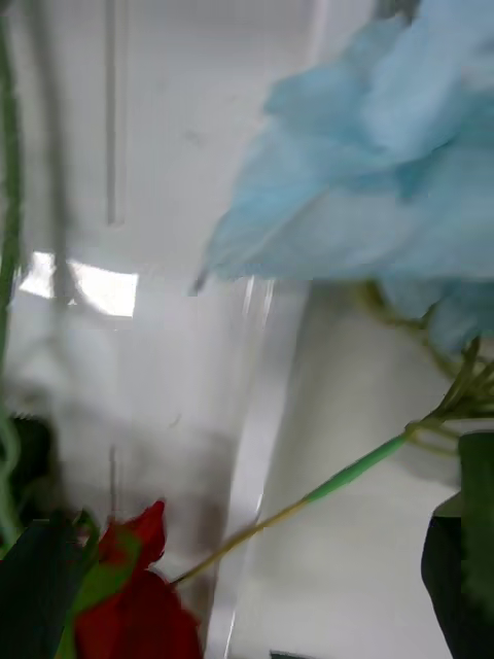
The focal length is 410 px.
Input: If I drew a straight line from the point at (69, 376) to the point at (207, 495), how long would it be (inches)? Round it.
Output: 3 inches.
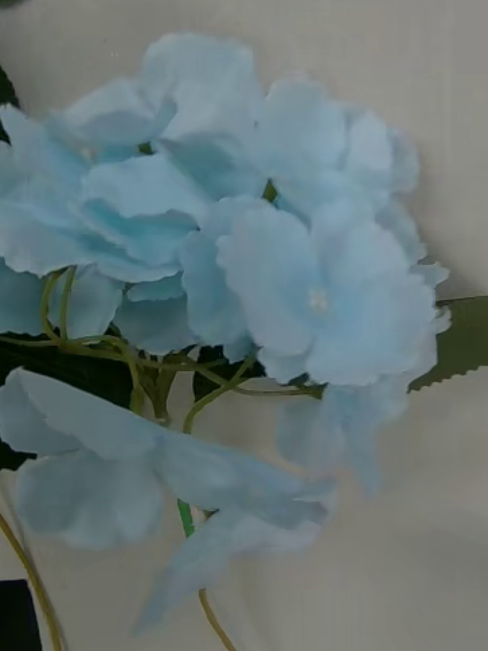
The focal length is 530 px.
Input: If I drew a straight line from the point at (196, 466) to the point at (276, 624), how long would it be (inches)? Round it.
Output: 6 inches.
